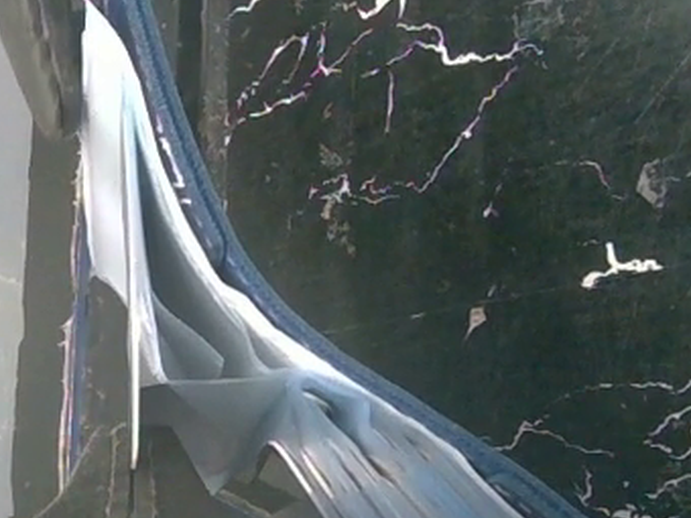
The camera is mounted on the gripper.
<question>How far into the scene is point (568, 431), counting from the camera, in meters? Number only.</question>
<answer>0.194</answer>
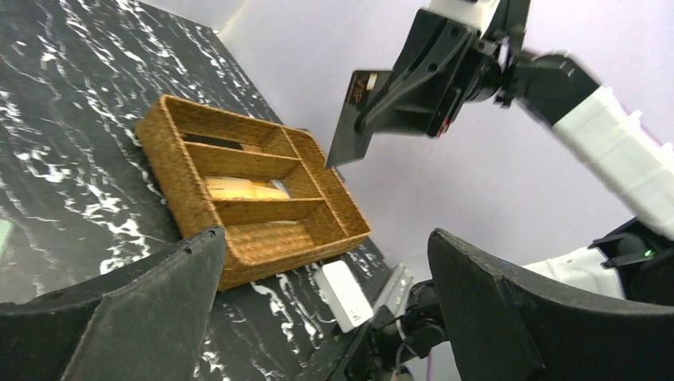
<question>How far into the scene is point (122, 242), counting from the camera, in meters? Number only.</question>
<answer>0.342</answer>
